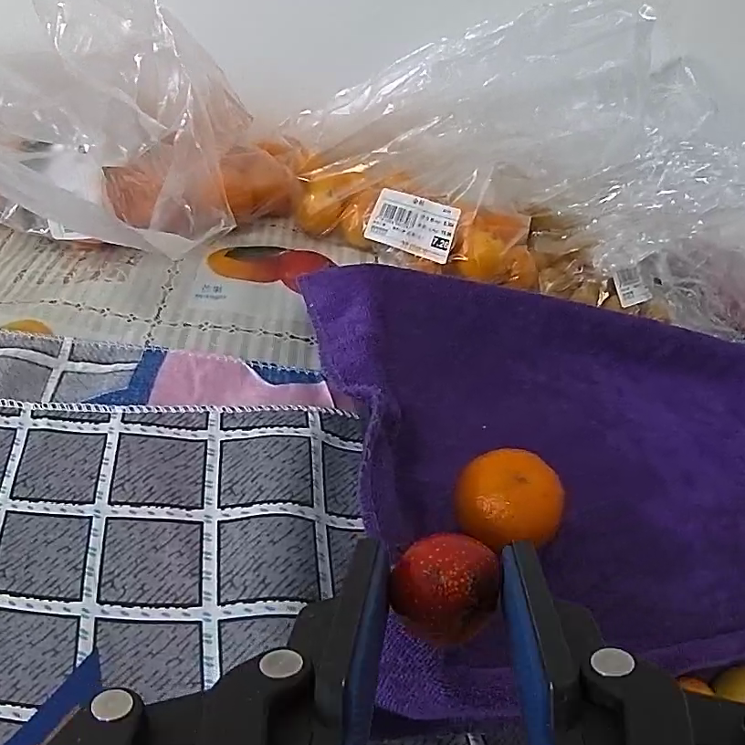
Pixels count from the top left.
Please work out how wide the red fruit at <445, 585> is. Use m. 0.023 m
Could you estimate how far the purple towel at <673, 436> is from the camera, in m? 0.306 m
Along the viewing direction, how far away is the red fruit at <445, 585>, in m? 0.112 m
